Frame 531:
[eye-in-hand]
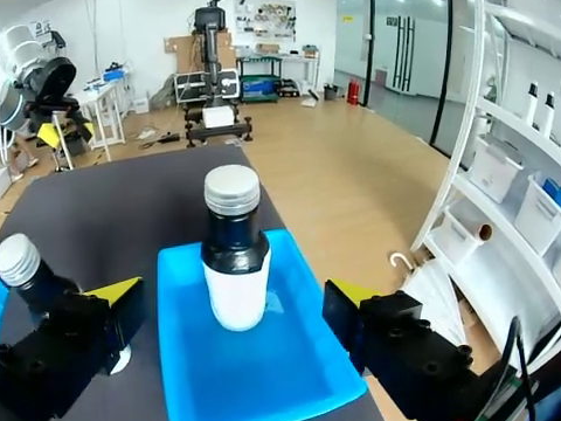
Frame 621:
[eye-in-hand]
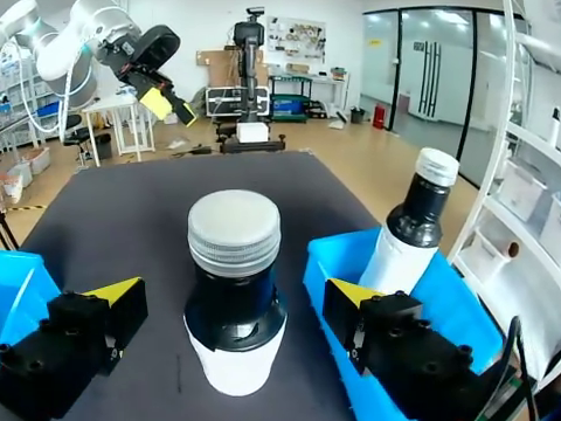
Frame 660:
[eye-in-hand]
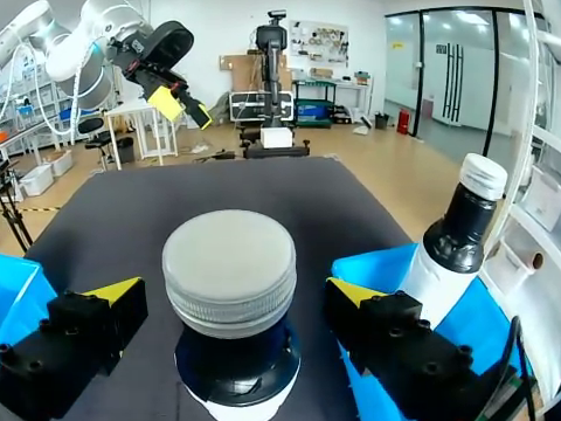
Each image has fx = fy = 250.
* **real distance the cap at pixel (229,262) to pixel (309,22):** 4.6 m
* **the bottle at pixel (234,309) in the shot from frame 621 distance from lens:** 0.1 m
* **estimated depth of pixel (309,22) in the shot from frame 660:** 3.3 m
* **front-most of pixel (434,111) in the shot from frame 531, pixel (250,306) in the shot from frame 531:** pixel (250,306) in the shot from frame 531
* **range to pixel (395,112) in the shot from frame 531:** 3.3 m
